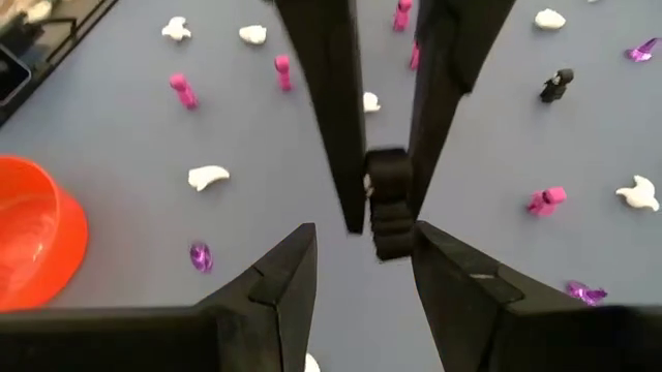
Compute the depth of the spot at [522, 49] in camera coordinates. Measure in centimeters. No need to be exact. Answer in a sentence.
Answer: Seen from the camera, the spot at [522, 49] lies at a depth of 33cm.
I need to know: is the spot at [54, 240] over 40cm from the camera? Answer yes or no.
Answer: no
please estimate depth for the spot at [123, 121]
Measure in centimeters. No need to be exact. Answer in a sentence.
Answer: The spot at [123, 121] lies at roughly 30cm from the camera.
